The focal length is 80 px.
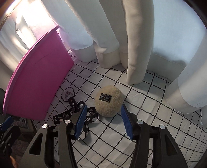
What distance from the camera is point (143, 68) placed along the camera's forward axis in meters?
0.144

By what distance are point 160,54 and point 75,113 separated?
221 mm

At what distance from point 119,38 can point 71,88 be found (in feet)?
0.711

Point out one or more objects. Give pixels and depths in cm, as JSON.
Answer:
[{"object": "white curtain", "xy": [136, 45], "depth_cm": 10.2}, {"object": "cream pompom", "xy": [108, 102], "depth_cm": 16.9}]

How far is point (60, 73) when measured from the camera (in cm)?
27.0

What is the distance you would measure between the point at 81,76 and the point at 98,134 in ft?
0.664

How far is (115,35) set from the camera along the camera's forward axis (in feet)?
0.523

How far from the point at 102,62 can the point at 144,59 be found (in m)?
0.149

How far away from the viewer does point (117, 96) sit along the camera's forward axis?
17.5cm

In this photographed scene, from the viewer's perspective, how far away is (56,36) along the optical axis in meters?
0.188

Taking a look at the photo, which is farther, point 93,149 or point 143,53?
point 93,149

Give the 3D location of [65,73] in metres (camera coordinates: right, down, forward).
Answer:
(-0.157, -0.058, 0.296)

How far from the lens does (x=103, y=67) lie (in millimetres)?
265

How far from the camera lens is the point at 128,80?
201mm

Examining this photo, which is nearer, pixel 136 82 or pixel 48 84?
pixel 136 82

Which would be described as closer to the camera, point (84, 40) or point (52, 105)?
point (84, 40)

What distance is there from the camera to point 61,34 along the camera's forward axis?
204mm

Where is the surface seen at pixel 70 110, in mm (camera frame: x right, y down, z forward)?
(-106, 71, 227)
